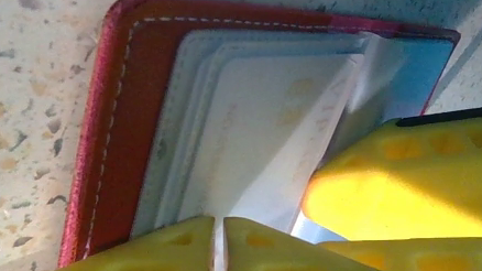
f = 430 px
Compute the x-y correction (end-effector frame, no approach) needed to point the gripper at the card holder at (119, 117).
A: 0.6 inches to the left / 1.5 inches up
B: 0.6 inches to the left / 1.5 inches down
A
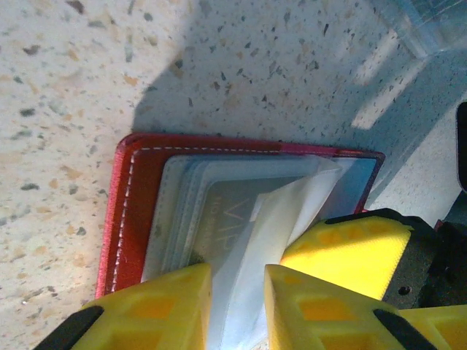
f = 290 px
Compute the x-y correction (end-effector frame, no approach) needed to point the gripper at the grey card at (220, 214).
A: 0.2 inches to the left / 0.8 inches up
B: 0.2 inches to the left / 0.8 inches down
A
